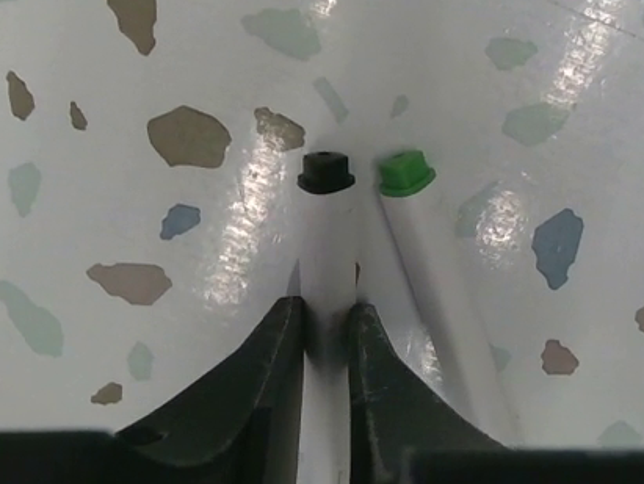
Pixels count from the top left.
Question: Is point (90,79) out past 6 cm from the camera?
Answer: yes

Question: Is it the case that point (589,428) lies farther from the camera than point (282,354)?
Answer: yes

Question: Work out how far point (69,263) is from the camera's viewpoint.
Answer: 15.6 cm

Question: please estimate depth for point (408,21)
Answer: 12.5 cm

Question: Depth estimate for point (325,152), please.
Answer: 13.6 cm

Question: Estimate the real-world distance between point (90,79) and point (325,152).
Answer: 5.5 cm

